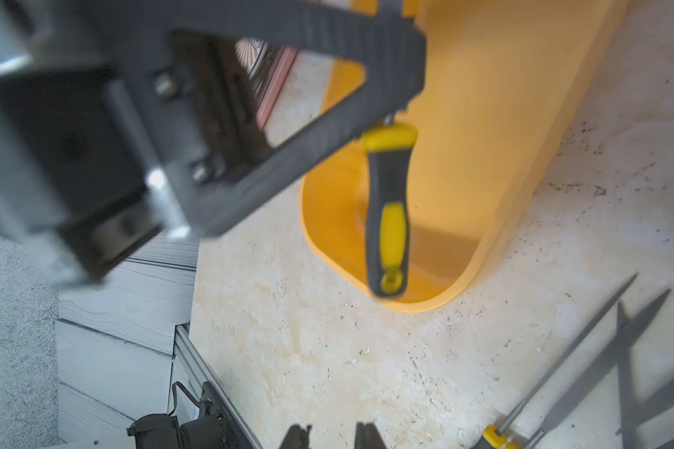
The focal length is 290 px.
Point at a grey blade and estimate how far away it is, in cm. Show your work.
Pixel: (631, 332)
Edge pixels: (543, 431), (668, 289)
Apparent size = sqrt((668 - 543)^2 + (431 - 289)^2) = 189 px
Actual size ≈ 9.8 cm
Depth = focal length * actual size / apparent size = 290 * 9.8 / 189 = 15.0 cm
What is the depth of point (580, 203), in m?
0.169
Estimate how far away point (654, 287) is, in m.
0.147
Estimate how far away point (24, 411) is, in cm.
80.4
